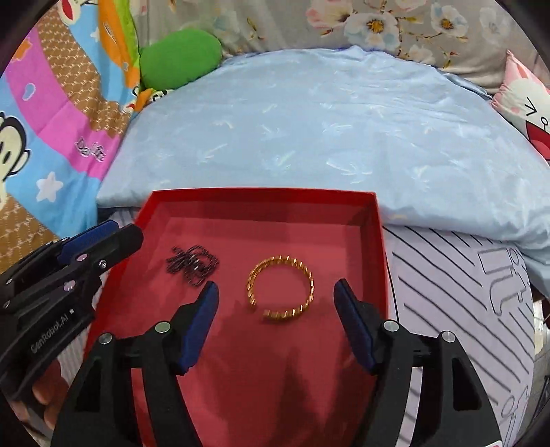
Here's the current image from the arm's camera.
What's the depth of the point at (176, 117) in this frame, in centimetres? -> 37.3 cm
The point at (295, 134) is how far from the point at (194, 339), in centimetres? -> 25.6 cm
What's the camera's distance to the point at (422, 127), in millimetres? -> 247 mm
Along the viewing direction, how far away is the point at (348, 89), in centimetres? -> 34.0 cm
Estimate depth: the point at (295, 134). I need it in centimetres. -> 25.6 cm
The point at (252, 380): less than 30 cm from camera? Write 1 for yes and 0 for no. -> 1
